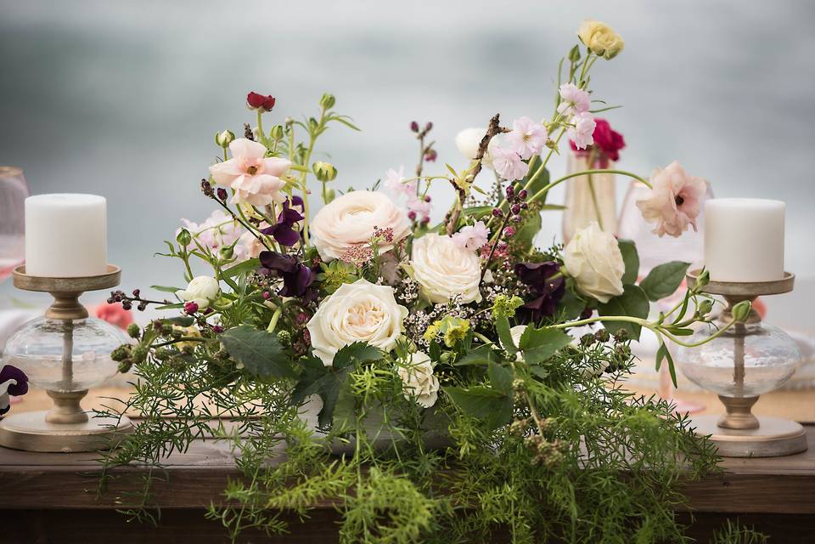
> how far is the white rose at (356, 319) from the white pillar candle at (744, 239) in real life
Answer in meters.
0.380m
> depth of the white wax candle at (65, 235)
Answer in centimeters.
145.6cm
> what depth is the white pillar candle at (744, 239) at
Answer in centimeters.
146.6cm
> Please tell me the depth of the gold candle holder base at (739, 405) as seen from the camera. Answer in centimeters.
149.0cm
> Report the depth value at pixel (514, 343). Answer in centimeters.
133.3cm
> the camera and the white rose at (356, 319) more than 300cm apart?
no
